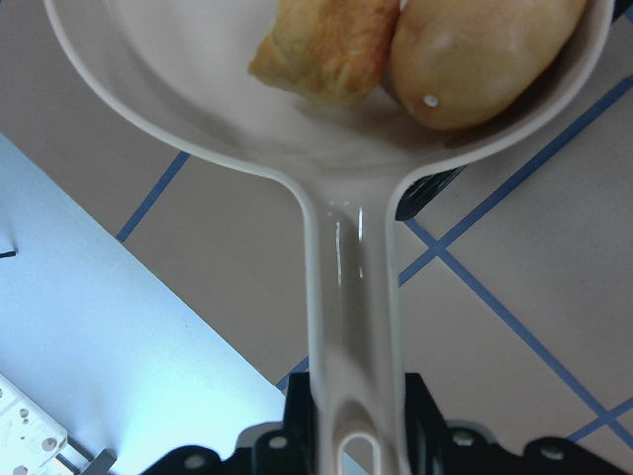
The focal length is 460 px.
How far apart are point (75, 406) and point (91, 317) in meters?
0.375

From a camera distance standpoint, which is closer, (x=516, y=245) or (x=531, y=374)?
(x=516, y=245)

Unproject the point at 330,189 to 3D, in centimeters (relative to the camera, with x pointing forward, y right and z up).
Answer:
(14.8, 0.4, 1.6)

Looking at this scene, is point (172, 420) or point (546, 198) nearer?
point (546, 198)

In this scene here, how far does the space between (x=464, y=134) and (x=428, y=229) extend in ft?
0.741

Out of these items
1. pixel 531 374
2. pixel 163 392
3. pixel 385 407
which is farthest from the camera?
pixel 163 392

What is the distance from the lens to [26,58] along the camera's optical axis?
0.450 m

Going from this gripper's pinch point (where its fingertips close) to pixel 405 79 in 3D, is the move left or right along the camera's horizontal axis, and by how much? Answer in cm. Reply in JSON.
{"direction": "right", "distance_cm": 2.4}

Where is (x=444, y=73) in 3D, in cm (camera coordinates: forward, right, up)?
(18.8, 5.1, 6.8)

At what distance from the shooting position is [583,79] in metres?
0.180

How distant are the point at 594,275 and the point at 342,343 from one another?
351 mm

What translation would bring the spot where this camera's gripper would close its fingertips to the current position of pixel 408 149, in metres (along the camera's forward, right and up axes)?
(0.050, 0.029, 0.098)

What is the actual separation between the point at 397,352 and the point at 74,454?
188.2 centimetres

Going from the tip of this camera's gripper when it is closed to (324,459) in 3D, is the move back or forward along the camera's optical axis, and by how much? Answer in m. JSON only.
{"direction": "back", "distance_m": 0.026}

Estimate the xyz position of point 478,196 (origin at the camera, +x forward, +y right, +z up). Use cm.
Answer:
(40.3, 14.0, 3.8)

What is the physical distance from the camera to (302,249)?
1.473ft

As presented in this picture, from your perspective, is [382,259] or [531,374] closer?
[382,259]

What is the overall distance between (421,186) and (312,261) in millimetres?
183

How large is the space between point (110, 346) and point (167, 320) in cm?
24.5

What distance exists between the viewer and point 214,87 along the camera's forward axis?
0.211m

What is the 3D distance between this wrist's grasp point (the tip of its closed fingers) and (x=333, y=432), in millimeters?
25

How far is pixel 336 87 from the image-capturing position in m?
0.199

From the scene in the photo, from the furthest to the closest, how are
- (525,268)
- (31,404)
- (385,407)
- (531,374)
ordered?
(31,404) → (531,374) → (525,268) → (385,407)

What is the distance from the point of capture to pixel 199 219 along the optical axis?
1.515 ft

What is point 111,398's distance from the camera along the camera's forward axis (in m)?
1.529

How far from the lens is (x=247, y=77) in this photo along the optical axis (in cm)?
21.3

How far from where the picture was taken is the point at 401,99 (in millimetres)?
208
